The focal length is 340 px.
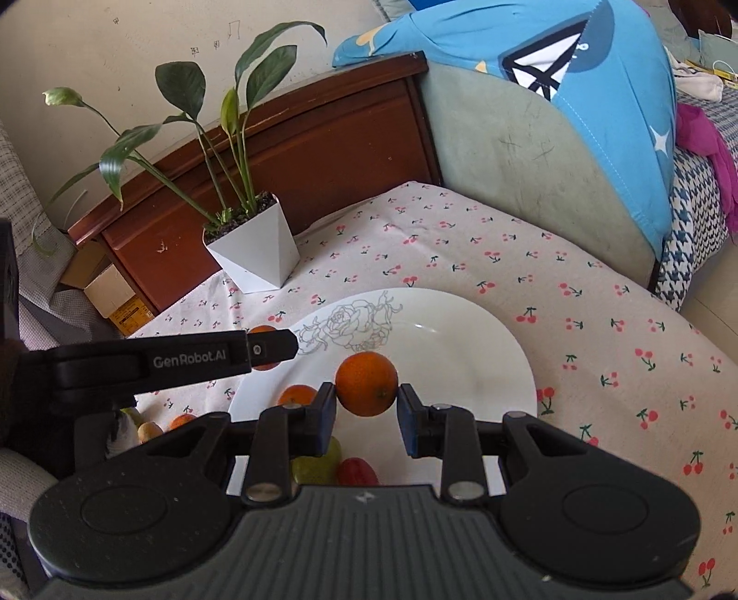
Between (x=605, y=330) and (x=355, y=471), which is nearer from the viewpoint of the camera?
(x=355, y=471)

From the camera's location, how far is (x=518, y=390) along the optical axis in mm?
174

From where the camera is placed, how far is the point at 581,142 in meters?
0.222

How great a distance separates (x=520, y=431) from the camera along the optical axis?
77 mm

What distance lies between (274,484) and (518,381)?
159 millimetres

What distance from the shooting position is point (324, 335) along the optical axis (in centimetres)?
26.5

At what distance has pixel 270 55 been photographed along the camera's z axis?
29.1 centimetres

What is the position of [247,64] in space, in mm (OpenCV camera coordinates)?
(-103, -217, 234)

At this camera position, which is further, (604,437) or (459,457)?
(604,437)

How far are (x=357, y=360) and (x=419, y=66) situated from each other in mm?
398

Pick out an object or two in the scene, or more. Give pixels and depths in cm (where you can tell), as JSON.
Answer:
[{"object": "red tomato", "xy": [354, 470], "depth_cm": 16.4}, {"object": "green fruit", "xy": [318, 465], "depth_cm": 16.7}, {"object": "orange", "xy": [181, 420]}, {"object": "kiwi", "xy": [149, 430]}]

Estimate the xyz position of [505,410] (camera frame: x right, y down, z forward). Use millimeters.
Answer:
(77, 55, 171)

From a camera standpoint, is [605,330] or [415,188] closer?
[605,330]

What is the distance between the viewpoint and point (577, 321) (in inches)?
7.94

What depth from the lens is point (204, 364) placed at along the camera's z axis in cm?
11.2

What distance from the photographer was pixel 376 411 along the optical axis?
13.7cm

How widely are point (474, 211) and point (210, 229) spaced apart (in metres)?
0.285

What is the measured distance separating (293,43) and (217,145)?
0.492 metres
